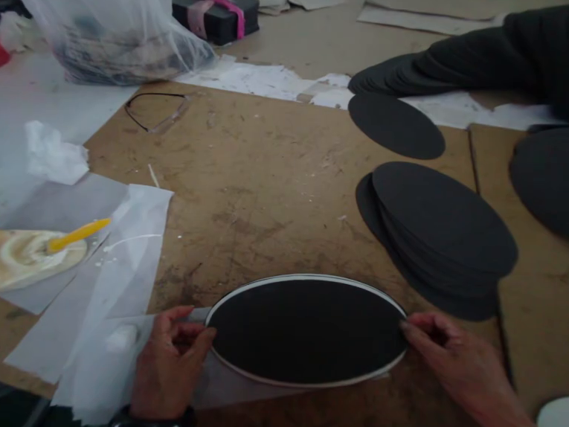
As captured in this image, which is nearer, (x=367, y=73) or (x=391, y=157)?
(x=391, y=157)

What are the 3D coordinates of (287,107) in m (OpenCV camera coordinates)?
(0.005, -0.303, 0.480)

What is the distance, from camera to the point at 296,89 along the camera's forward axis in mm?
506

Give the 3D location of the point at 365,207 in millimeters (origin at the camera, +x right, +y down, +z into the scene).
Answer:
(129, -15, 393)

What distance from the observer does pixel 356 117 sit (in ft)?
1.583

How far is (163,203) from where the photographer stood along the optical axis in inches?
13.76

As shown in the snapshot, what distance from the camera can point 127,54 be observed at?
0.405 m

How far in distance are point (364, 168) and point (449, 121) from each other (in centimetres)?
23.9

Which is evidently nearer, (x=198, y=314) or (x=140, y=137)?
(x=198, y=314)

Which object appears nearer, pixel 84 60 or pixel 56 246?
pixel 56 246

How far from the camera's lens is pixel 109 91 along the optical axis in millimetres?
483

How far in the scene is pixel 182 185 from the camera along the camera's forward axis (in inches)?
15.21

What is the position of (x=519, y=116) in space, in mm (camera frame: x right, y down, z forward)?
(477, -265, 508)

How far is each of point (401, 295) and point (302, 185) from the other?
0.257 meters

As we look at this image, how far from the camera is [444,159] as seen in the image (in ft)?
1.472

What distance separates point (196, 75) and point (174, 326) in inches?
25.20

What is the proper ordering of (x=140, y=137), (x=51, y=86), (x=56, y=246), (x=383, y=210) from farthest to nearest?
(x=51, y=86), (x=140, y=137), (x=383, y=210), (x=56, y=246)

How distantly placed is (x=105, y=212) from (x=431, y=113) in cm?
66.9

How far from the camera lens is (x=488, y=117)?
50.0 cm

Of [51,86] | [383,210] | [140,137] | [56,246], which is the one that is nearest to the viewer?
[56,246]

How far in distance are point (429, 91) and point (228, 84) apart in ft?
1.467

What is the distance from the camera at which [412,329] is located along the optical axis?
296 millimetres

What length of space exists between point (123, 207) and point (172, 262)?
0.142 meters
